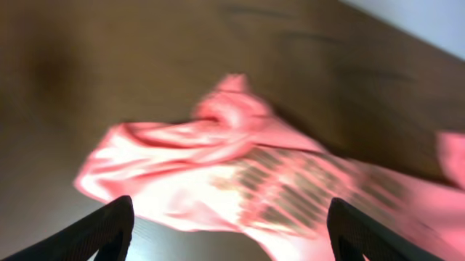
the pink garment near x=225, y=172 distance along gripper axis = 19.1 centimetres
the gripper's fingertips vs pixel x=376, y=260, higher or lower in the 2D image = higher
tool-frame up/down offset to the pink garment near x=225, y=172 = 11.2 centimetres down
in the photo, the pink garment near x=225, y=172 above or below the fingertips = above
